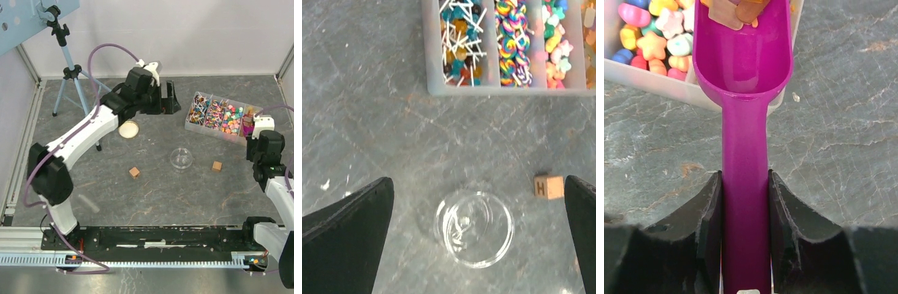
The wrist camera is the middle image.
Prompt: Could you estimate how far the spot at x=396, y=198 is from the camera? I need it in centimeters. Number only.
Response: 35.7

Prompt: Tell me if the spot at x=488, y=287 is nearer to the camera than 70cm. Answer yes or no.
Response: Yes

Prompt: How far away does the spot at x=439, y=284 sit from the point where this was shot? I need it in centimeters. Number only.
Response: 37.3

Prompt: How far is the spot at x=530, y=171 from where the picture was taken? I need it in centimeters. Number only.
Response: 42.7

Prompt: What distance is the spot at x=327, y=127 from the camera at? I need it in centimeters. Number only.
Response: 33.2

